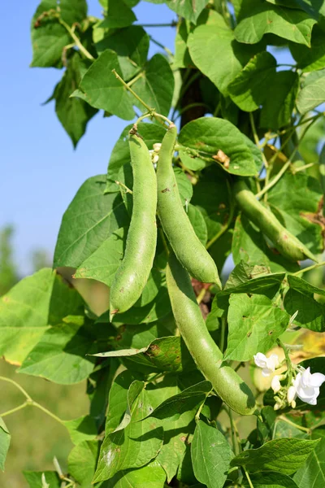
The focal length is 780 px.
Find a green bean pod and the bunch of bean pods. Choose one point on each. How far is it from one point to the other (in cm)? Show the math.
Green bean pod: at (137, 230), depth ≈ 49.3 cm
Bunch of bean pods: at (185, 260), depth ≈ 49.7 cm
Difference across the image ≈ 3.6 cm
Depth difference = 49.7 − 49.3 = 0.4 cm
Straight-line distance = √(difference across the image² + depth difference²) = √(3.6² + 0.4²) = 3.6 cm
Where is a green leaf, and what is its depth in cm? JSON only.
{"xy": [158, 355], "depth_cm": 52.0}
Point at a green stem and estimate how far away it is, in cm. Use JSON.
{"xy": [76, 40], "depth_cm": 69.4}
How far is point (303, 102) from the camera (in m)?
0.608
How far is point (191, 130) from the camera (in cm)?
57.4
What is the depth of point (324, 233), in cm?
63.4
